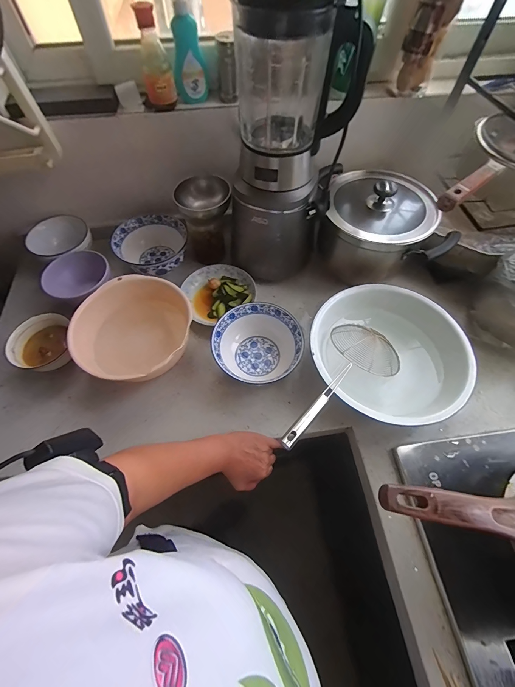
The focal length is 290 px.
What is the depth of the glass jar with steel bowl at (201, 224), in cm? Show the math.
Endpoints: (206, 175), (205, 265)
Physical size: about 21.2 cm
Apparent size = sqrt((206 - 205)^2 + (265 - 175)^2) = 90 px
Depth = focal length * physical size / apparent size = 290 * 21.2 / 90 = 68.3 cm
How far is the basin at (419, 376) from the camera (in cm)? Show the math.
Endpoints: (311, 355), (474, 355)
Physical size: about 31.0 cm
Apparent size = 474 - 311 = 163 px
Depth = focal length * physical size / apparent size = 290 * 31.0 / 163 = 55.2 cm
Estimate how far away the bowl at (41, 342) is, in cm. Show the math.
Endpoints: (4, 354), (69, 354)
Physical size: about 13.2 cm
Apparent size = 69 - 4 = 65 px
Depth = focal length * physical size / apparent size = 290 * 13.2 / 65 = 58.9 cm
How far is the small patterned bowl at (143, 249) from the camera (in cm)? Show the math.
Endpoints: (110, 245), (186, 245)
Physical size: about 18.5 cm
Apparent size = 186 - 110 = 76 px
Depth = focal length * physical size / apparent size = 290 * 18.5 / 76 = 70.6 cm
